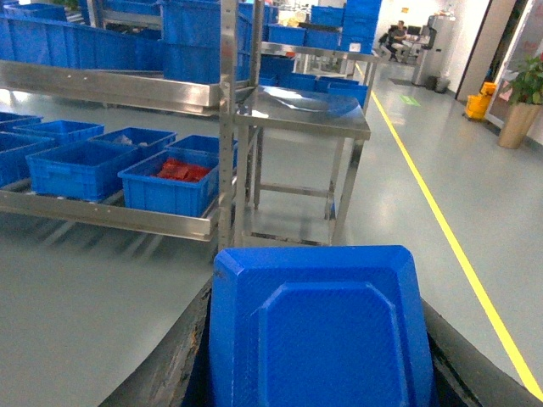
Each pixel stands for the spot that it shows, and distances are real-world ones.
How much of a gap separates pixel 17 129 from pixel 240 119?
143.1 centimetres

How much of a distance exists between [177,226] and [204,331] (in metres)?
1.448

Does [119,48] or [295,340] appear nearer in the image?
[295,340]

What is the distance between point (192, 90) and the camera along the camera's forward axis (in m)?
1.156

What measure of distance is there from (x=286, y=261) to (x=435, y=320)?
0.129ft

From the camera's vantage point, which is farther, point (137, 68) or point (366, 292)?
point (137, 68)

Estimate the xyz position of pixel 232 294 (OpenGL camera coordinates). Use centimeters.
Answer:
(-0.9, -1.6, -6.7)

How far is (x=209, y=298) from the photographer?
0.257 feet

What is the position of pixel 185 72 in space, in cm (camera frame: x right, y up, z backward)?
(-43.6, 65.7, -161.2)

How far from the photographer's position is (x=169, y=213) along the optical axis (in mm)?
1456

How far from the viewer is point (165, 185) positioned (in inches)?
55.02

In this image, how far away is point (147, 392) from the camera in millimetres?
59

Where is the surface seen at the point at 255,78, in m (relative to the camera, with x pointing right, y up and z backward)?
(-0.120, 0.722, -1.852)

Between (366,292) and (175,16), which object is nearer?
(366,292)

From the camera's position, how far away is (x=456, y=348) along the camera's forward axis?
6.9cm

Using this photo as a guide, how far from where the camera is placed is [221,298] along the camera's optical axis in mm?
72

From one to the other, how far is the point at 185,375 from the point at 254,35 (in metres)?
1.914

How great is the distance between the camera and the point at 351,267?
0.224 feet

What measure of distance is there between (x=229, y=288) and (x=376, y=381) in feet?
0.110

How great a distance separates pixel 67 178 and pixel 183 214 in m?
0.534

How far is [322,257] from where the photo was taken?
0.071 metres
